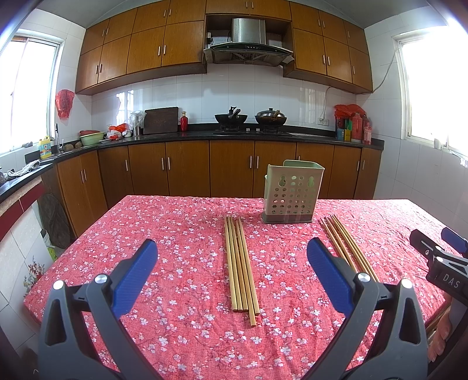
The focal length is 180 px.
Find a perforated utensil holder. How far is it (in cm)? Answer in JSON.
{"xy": [293, 184], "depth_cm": 39.4}
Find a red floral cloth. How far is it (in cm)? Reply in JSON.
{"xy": [181, 322], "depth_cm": 18.3}
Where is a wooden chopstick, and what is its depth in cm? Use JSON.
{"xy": [241, 227], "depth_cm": 40.7}
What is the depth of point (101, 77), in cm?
130.2
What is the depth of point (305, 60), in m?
1.400
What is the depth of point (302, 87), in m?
1.840
